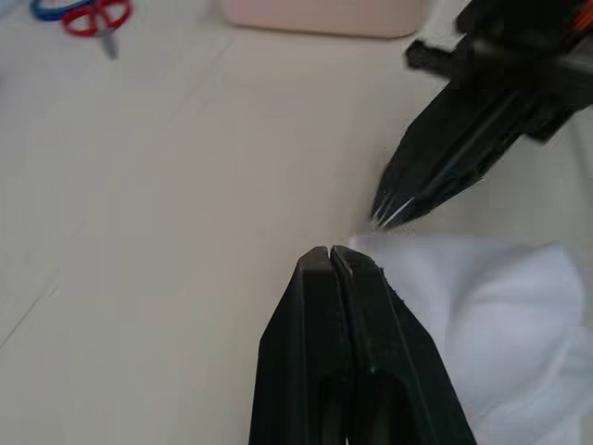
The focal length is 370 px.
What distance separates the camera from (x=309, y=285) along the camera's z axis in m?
0.072

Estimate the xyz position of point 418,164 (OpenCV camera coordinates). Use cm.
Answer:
(4.3, -2.0, 13.2)

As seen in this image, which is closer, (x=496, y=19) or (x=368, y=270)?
(x=368, y=270)

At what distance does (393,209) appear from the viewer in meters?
0.134

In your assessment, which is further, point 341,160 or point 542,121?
point 341,160

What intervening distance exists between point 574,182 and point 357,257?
19.5 centimetres

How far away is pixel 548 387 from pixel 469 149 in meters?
0.093

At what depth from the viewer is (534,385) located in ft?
0.432

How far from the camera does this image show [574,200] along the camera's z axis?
20.0 cm

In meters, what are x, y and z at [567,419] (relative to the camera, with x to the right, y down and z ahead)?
(0.100, 0.073, 0.135)

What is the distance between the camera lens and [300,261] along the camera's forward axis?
0.083 metres

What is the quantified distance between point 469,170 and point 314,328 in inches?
3.83

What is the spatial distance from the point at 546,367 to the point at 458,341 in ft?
0.107

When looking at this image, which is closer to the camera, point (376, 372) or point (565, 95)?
point (376, 372)

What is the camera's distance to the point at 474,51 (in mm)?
132

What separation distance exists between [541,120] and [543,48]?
29 mm

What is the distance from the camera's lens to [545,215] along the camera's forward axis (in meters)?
0.195

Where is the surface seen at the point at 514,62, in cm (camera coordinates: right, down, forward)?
(7.4, -5.5, 12.5)

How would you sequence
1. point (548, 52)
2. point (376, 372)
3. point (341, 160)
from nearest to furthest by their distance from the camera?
point (376, 372) → point (548, 52) → point (341, 160)

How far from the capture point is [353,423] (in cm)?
6.2

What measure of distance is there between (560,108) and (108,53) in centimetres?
47.1

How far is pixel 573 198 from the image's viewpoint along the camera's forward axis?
201 millimetres

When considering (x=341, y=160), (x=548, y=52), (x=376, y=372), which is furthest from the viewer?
(x=341, y=160)
